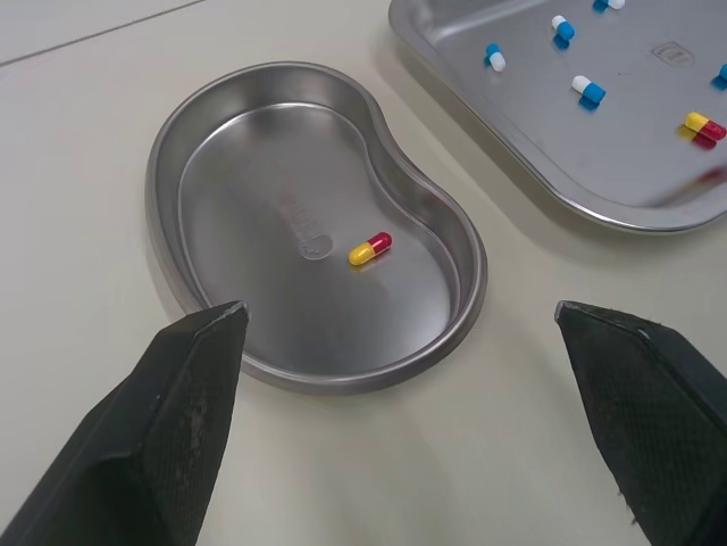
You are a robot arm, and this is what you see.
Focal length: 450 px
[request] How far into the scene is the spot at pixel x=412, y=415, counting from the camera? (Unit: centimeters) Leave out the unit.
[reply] 16.5
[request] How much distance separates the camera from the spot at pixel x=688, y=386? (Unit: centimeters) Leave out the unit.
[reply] 6.4
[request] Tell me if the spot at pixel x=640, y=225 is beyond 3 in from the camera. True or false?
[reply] true
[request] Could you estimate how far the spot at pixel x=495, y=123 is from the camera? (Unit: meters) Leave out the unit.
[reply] 0.203
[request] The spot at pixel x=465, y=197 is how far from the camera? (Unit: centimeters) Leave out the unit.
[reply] 21.4
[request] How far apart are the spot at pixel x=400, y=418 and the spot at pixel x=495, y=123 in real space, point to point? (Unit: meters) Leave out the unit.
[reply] 0.136
